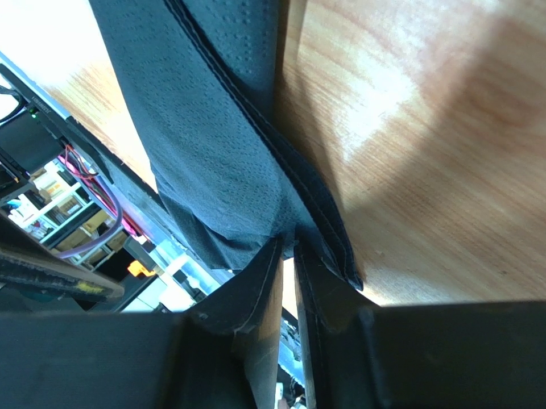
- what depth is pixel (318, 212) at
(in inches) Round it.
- The depth is 4 in.
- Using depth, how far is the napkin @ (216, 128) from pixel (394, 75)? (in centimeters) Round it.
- Looks like 6 cm.
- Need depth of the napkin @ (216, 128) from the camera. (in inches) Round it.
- Maybe 4 in.
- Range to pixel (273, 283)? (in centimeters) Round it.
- The depth is 11 cm.
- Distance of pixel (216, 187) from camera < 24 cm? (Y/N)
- Y
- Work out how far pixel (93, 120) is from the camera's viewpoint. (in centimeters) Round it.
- Depth: 31 cm.
